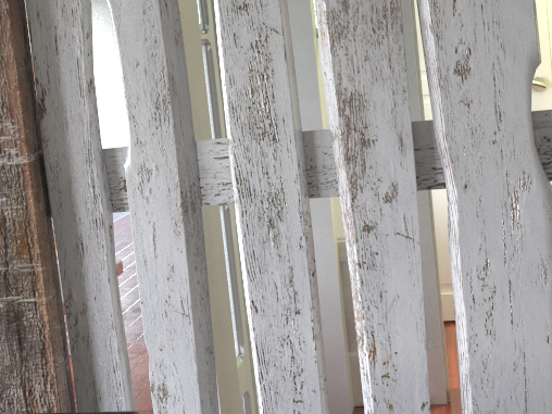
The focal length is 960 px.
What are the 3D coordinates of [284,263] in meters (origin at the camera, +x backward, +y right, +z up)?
(-1.71, 0.01, -0.10)

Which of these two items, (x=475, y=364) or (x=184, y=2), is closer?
(x=475, y=364)

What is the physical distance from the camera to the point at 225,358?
214 centimetres

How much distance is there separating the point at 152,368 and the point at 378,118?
0.62 m

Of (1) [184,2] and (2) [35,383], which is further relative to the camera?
(1) [184,2]

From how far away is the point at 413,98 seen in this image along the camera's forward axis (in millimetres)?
3915

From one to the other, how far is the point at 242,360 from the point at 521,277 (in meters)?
1.16

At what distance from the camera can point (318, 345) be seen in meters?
1.73

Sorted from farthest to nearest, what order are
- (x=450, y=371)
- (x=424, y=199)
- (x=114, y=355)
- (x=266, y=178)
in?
1. (x=450, y=371)
2. (x=424, y=199)
3. (x=114, y=355)
4. (x=266, y=178)

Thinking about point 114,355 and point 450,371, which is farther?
point 450,371

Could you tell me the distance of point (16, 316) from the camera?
1.78m

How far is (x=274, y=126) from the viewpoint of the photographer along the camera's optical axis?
65.8 inches

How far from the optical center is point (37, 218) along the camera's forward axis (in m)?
1.74

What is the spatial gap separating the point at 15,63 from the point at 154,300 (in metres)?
0.50

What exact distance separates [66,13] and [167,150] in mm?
307

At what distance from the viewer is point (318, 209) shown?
3.97 metres

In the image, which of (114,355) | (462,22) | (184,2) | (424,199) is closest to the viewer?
(462,22)

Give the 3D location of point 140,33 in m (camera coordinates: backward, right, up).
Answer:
(-1.68, -0.24, 0.31)

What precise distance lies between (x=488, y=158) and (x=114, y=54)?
8.93m

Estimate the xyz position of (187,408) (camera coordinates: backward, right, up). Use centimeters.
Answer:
(-179, -16, -37)

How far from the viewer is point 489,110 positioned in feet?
5.25

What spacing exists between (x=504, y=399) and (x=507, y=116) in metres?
0.48

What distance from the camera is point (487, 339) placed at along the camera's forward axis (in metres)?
1.67
